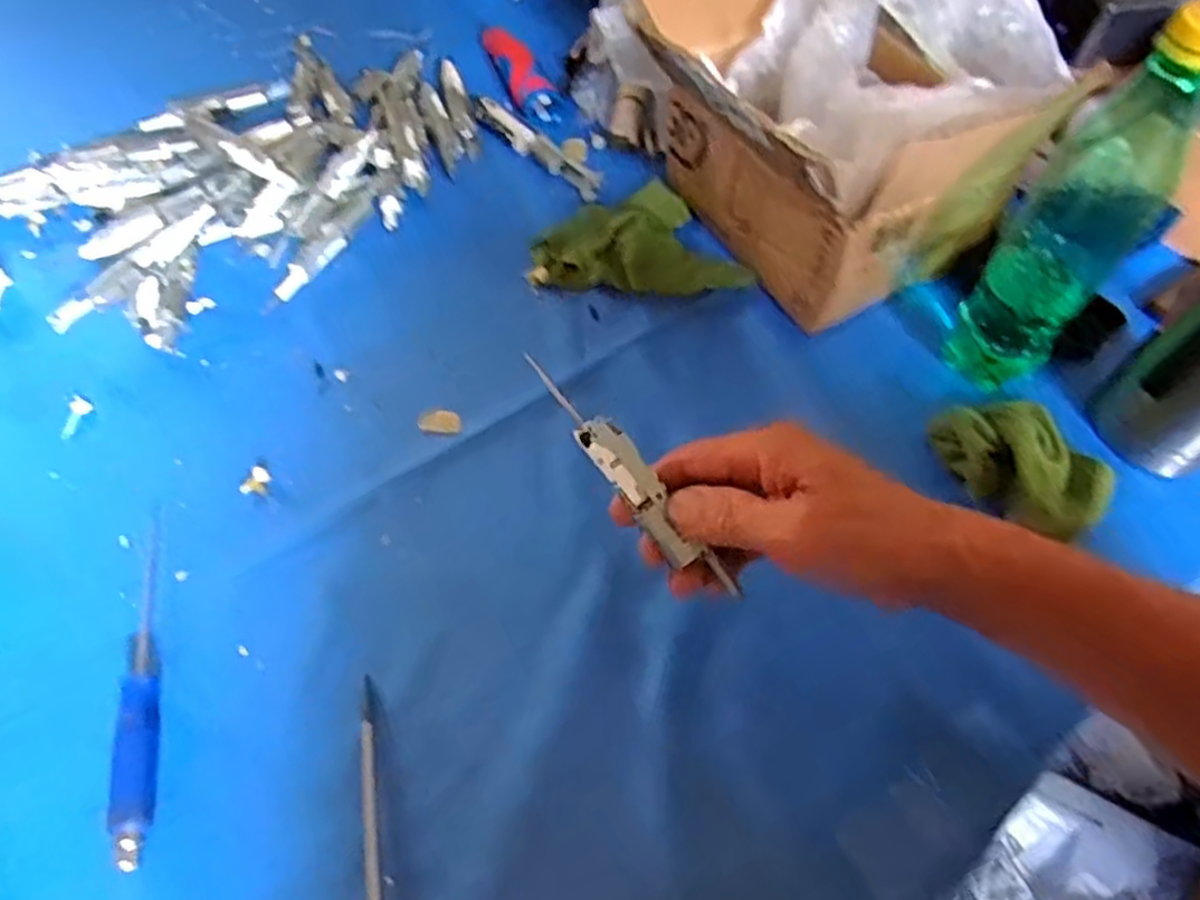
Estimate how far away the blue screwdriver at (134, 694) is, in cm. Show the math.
Opposite edges: (155, 517), (130, 872)
True span across the view ~ 19.1 cm
Apparent span = sqrt((155 - 130)**2 + (872 - 517)**2) = 356 px
Focal length ~ 780 px
Distance from the camera = focal length * true span / apparent span = 780 * 19.1 / 356 = 41.8 cm
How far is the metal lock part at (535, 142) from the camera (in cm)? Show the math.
Opposite edges: (472, 101), (598, 190)
True span across the view ~ 12.7 cm
Apparent span = sqrt((598 - 472)**2 + (190 - 101)**2) = 154 px
Distance from the camera = focal length * true span / apparent span = 780 * 12.7 / 154 = 64.3 cm
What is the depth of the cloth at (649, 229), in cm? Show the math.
Opposite edges: (531, 269), (755, 280)
True span across the view ~ 16.8 cm
Apparent span = sqrt((755 - 531)**2 + (280 - 269)**2) = 224 px
Distance from the camera = focal length * true span / apparent span = 780 * 16.8 / 224 = 58.5 cm
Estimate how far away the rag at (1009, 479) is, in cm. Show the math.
Opposite edges: (953, 405), (1090, 529)
True span across the view ~ 11.3 cm
Apparent span = sqrt((1090 - 953)**2 + (529 - 405)**2) = 185 px
Distance from the camera = focal length * true span / apparent span = 780 * 11.3 / 185 = 47.6 cm
